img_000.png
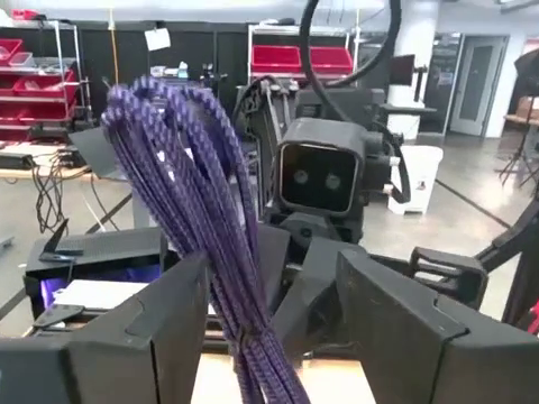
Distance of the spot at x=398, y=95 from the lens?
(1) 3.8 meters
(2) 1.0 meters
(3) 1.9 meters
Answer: 1
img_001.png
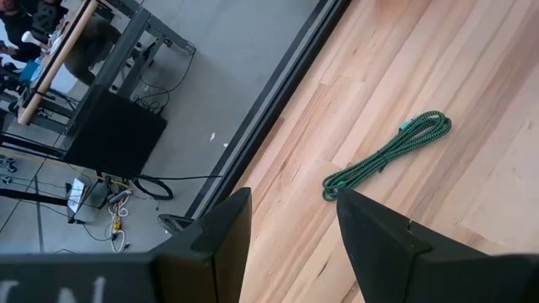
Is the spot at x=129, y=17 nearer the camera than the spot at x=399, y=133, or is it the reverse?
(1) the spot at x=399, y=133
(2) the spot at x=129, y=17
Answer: 1
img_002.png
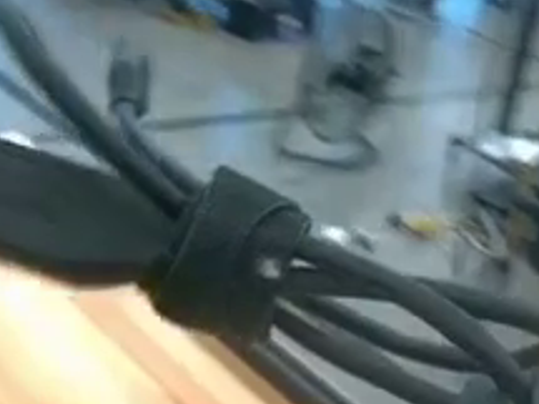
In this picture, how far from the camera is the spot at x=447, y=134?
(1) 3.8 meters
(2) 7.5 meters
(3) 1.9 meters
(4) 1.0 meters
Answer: 1
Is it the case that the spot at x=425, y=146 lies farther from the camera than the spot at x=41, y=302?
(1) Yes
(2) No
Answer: 1
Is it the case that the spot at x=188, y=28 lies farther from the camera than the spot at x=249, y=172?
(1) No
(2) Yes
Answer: 2
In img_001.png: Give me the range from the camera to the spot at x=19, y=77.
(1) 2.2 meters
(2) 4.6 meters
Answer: 1
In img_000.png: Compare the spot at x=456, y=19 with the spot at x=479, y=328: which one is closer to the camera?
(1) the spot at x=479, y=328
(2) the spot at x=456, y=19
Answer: 1
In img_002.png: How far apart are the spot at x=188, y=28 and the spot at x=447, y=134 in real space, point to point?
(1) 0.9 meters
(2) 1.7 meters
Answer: 2
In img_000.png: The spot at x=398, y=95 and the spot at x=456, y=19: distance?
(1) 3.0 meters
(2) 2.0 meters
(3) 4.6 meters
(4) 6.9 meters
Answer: 2
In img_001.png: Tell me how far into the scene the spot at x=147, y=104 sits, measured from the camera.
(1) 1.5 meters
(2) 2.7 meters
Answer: 2
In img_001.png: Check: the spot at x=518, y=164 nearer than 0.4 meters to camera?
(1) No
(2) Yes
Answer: 2
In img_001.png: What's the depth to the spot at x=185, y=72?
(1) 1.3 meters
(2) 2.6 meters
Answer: 2
